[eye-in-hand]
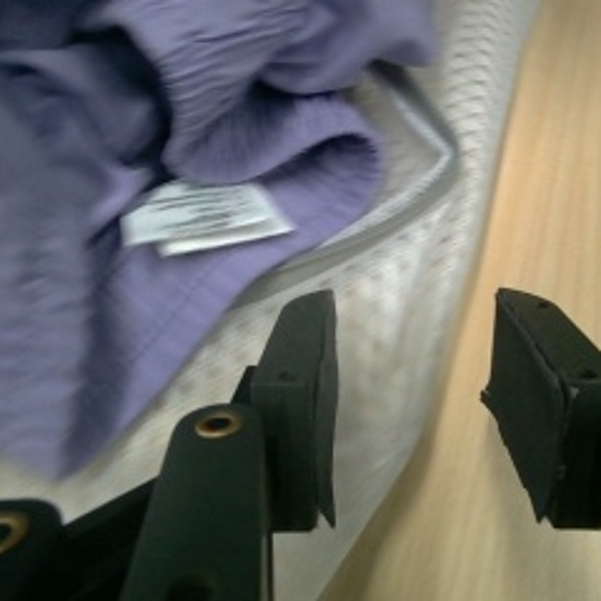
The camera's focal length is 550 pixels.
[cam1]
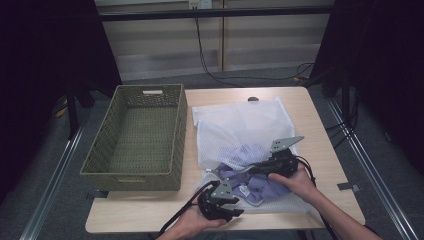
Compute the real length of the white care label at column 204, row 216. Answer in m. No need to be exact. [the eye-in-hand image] 0.03
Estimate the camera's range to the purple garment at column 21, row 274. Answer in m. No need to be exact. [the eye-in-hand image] 0.11
